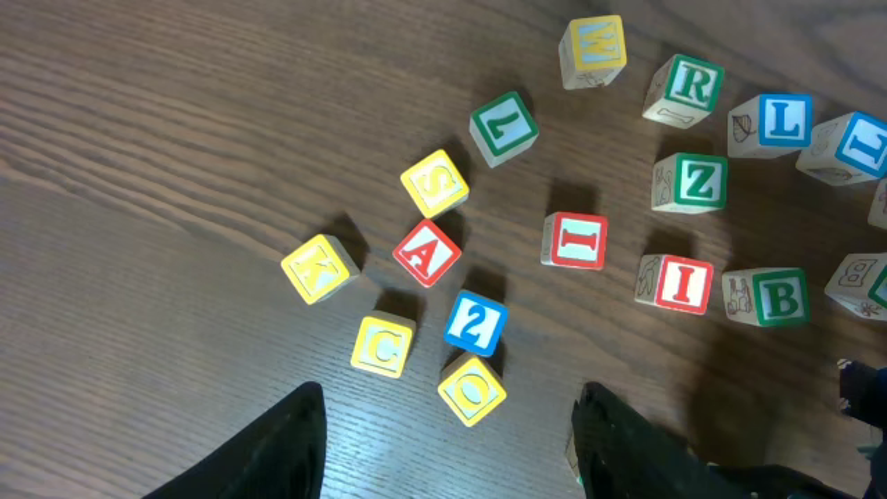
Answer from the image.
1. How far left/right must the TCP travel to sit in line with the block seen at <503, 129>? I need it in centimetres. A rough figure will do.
right: 3 cm
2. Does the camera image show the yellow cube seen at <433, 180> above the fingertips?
yes
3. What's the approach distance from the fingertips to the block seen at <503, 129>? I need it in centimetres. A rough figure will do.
about 19 cm
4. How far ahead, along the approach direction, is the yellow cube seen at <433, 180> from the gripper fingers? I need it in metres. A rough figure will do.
about 0.18 m
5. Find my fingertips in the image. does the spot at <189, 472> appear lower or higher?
lower
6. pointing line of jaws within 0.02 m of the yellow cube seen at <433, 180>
yes
